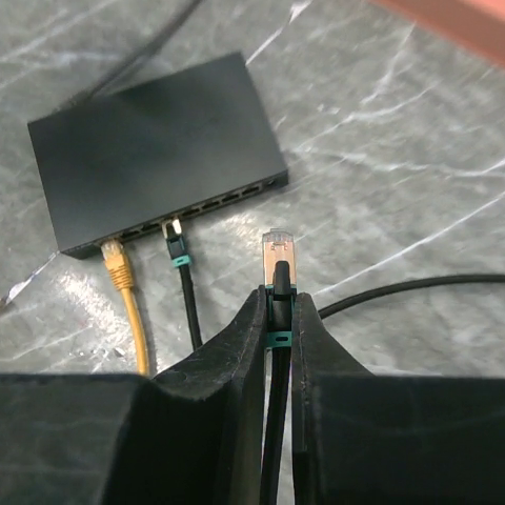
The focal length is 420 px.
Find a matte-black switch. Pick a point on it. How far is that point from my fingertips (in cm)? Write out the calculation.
Where the fingertips would meet: pixel (281, 301), depth ≈ 14.9 cm
Matte-black switch: pixel (158, 143), depth ≈ 28.1 cm
Ahead = object depth - fingertip depth = 28.1 - 14.9 = 13.2 cm
Right of the fingertips ≈ -8.9 cm
Down from the fingertips ≈ -9.1 cm
Straight-line distance = sqrt(ahead^2 + right^2 + down^2) = sqrt(13.2^2 + (-8.9)^2 + (-9.1)^2) = 18.3 cm
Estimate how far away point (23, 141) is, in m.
0.31
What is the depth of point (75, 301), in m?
0.28
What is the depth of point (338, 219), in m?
0.29
